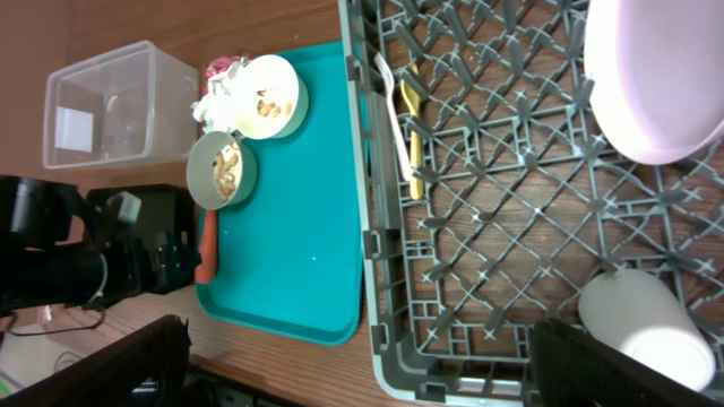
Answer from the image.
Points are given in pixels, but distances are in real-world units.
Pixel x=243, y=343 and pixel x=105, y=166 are 42.7 centimeters apart.
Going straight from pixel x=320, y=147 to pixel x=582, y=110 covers 31.9 centimeters.
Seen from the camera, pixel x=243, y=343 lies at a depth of 57.1 centimeters.
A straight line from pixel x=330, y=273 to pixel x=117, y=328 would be 51.5 centimeters long.
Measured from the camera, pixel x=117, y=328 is 72.0 centimeters away.
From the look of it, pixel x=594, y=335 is 30.2 centimeters from the camera.
